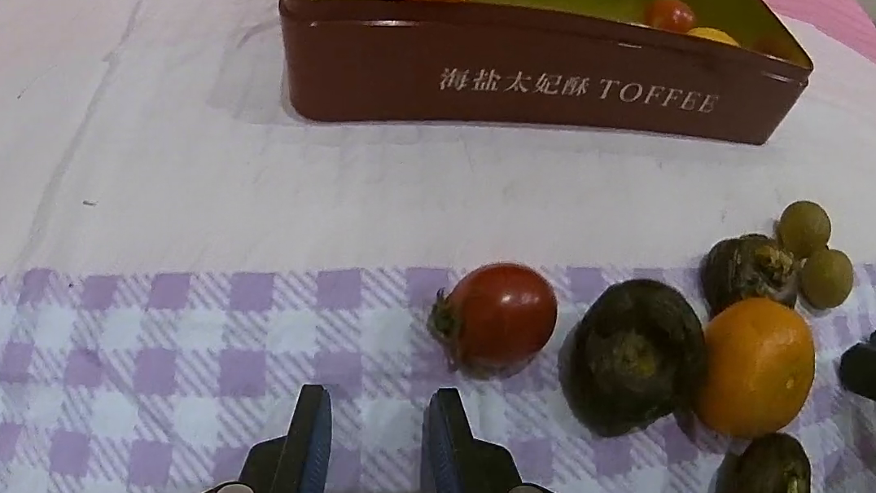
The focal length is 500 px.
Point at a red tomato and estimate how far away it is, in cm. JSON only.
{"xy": [501, 320], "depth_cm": 12.0}
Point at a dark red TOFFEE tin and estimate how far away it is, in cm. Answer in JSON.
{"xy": [537, 86], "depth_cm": 16.5}
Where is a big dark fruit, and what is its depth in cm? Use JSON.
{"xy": [635, 355], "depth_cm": 11.5}
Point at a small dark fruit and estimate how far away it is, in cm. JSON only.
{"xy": [765, 487], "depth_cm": 9.8}
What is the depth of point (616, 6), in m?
0.239
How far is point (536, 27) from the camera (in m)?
0.143
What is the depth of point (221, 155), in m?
0.169
